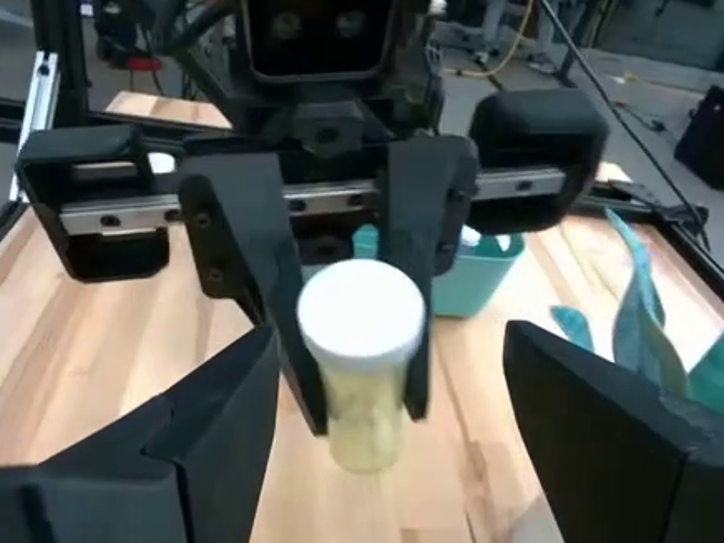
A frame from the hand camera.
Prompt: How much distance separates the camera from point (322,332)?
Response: Close to 11.0 centimeters.

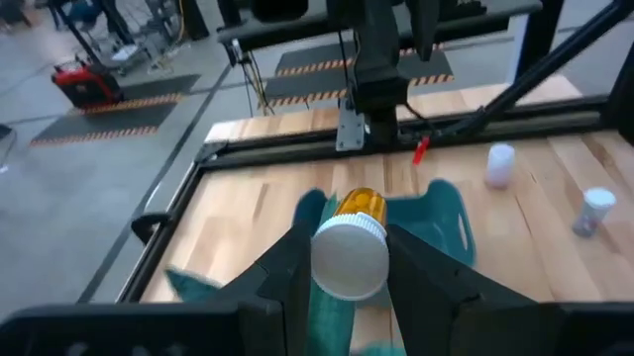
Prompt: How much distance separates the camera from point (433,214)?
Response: Close to 42.4 centimeters.

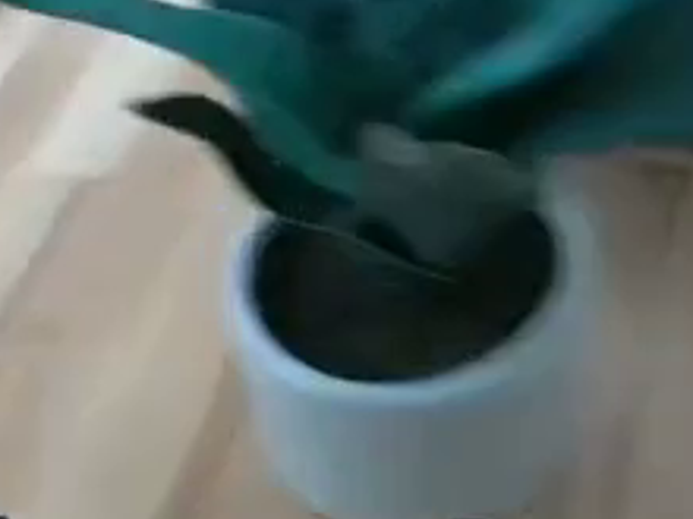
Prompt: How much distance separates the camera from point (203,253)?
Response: Close to 39.5 centimeters.

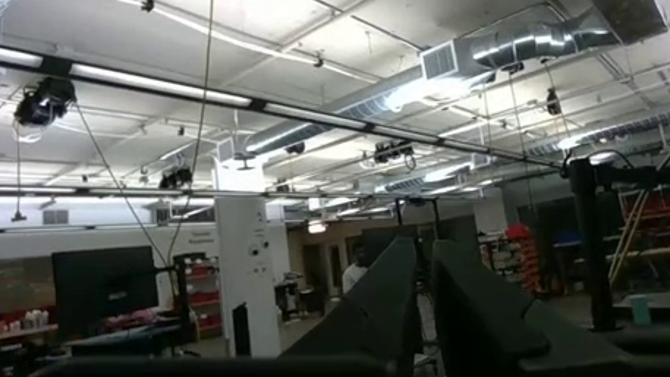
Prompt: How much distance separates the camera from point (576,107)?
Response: Close to 471.5 centimeters.

